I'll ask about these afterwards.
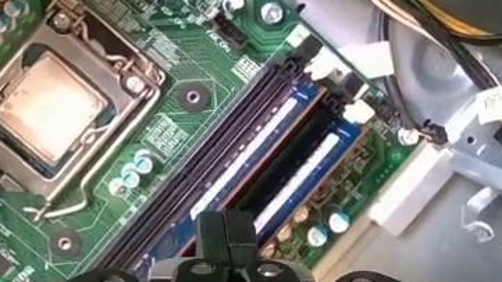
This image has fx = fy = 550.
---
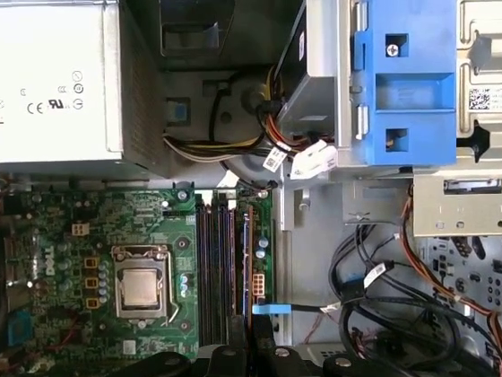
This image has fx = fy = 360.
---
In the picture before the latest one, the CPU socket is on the left.
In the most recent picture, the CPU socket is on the left.
